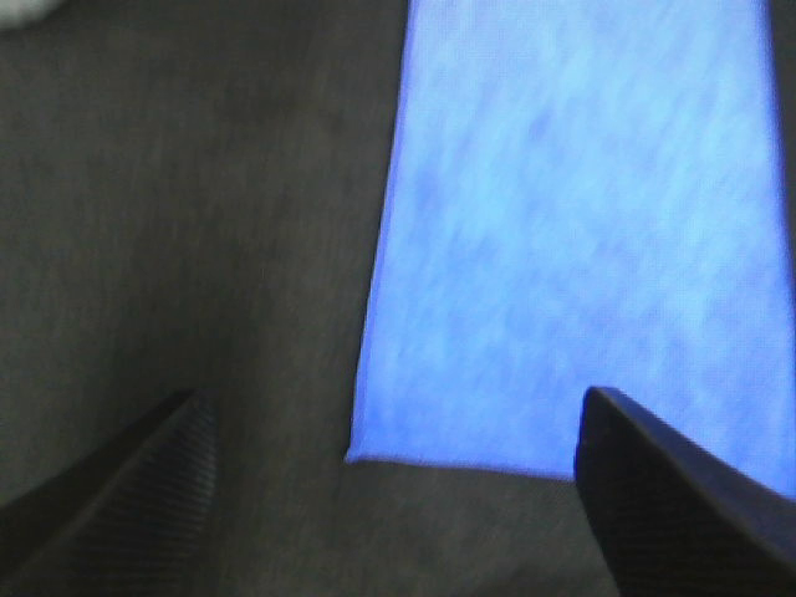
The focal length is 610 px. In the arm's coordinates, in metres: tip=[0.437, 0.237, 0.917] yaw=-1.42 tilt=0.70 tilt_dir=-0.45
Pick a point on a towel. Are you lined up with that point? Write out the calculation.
Towel: at (572, 238)
Where the gripper would land if lowered vertically: (216, 409)
Error right in the image ≈ 0.215 m
Error up in the image ≈ 0.107 m
Image right, in the arm's axes = (cos(yaw), sin(yaw)) = (cos(-1.42), sin(-1.42)) = (0.150, -0.989)
Image up, in the arm's axes = (-sin(yaw), cos(yaw)) = (0.989, 0.150)
Move = error right × image right + error up × image up = 0.215 × (0.150, -0.989) + 0.107 × (0.989, 0.150) = (0.138, -0.197) m
Goal = tip + move = (0.437, 0.237) + (0.138, -0.197) = (0.575, 0.040) m
Length of the move = √(0.138² + (-0.197)²) = 0.241 m
Lined up (within 0.02 m)? 0.241 ≥ 0.02, so no
